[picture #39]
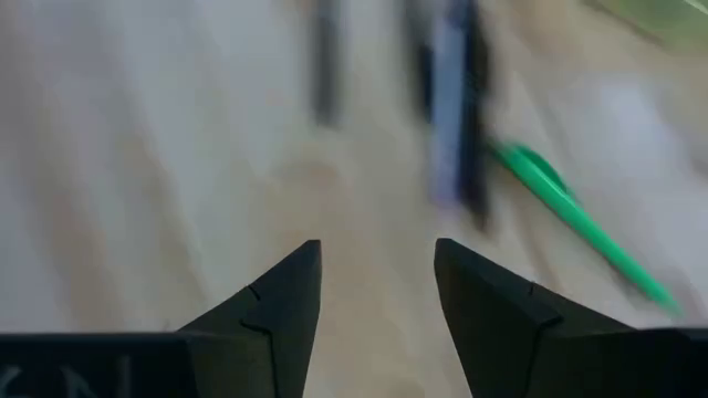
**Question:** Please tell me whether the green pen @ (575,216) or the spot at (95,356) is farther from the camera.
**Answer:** The green pen @ (575,216)

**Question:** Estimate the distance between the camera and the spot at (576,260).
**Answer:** 8.4 inches

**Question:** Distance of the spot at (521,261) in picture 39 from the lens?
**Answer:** 8.3 inches

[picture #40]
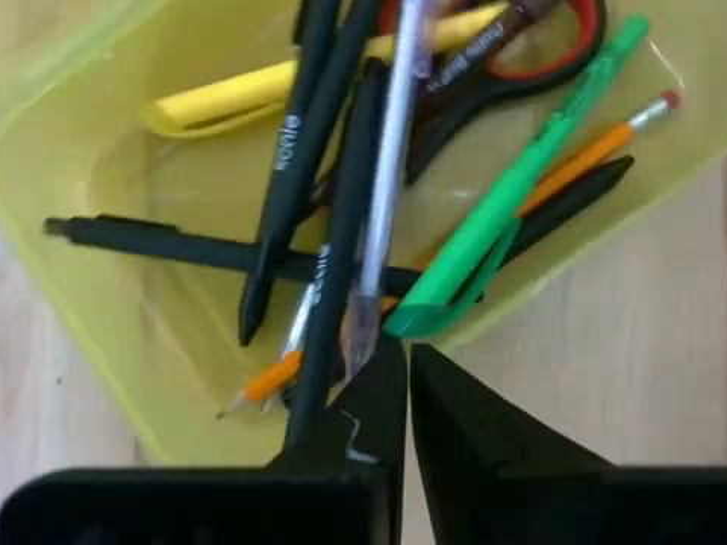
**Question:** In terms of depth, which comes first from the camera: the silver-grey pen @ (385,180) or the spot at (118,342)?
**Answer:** The silver-grey pen @ (385,180)

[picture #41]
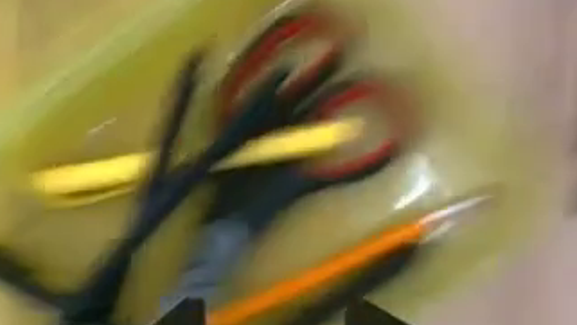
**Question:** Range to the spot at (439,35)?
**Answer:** 9.9 inches

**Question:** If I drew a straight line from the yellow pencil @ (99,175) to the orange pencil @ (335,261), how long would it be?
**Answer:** 4.0 inches

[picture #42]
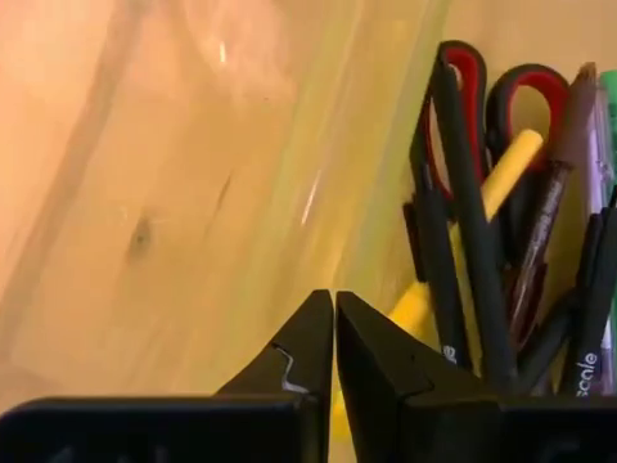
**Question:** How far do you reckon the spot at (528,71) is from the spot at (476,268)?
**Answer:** 3.9 inches

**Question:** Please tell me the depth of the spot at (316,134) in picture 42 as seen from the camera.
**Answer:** 7.7 inches

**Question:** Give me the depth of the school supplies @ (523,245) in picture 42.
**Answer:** 6.9 inches

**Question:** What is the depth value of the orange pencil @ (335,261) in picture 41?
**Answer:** 9.3 inches

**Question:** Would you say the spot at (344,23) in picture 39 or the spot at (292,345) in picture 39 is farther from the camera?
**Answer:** The spot at (344,23) in picture 39

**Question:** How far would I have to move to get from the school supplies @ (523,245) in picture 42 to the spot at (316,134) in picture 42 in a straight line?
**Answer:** 4.0 inches

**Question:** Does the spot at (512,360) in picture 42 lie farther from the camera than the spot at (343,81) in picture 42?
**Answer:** No

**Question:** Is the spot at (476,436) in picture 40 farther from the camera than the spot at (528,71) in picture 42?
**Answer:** No

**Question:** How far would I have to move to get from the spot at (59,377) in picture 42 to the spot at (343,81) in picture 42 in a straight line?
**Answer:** 7.2 inches

